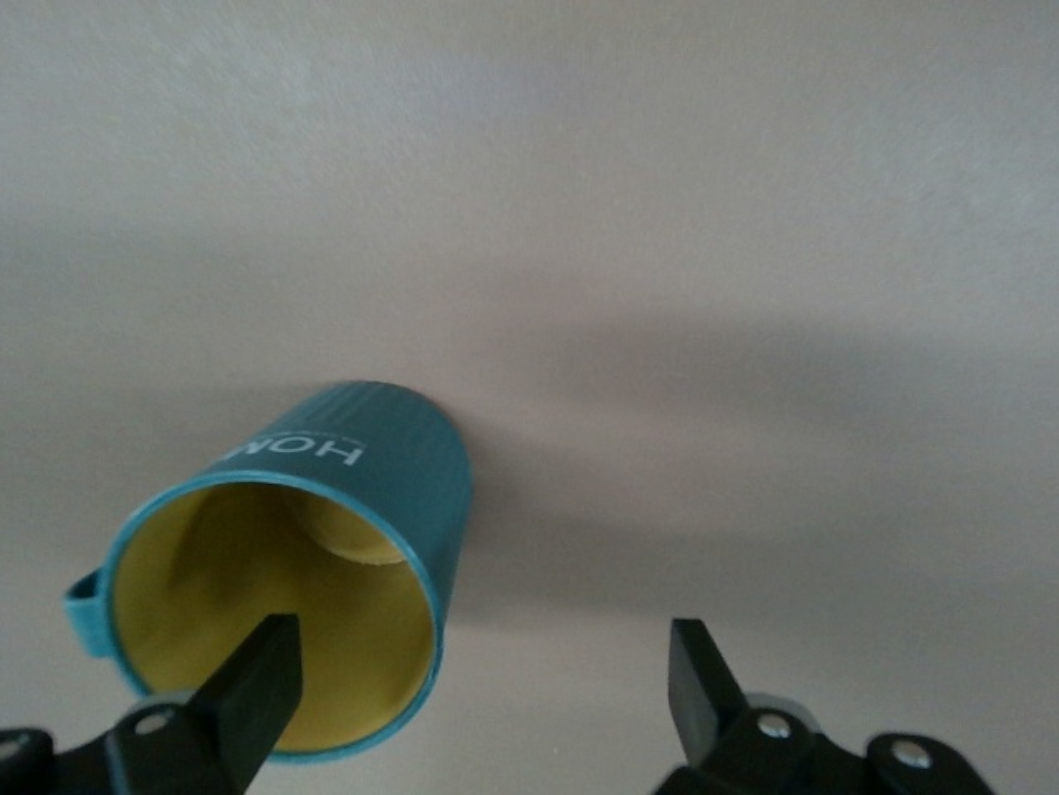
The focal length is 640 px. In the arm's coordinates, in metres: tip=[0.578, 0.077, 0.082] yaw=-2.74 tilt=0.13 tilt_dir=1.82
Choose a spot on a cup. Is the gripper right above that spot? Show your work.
Cup: at (295, 572)
Going straight down, the gripper lands at: (506, 507)
Offset right in the picture ≈ -0.073 m
Offset up in the picture ≈ -0.015 m
Picture right, in the arm's axes = (cos(yaw), sin(yaw)) = (cos(-2.74), sin(-2.74)) = (-0.920, -0.391)
Picture up, in the arm's axes = (-sin(yaw), cos(yaw)) = (0.391, -0.920)
Move = offset right * picture right + offset up * picture up = -0.073 * (-0.920, -0.391) + (-0.015) * (0.391, -0.920) = (0.061, 0.042) m
Target = tip + move = (0.578, 0.077) + (0.061, 0.042) = (0.639, 0.119) m
Distance to move = sqrt(0.061^2 + 0.042^2) = 0.074 m
Lined up (within 0.02 m)? 0.074 >= 0.02, so no
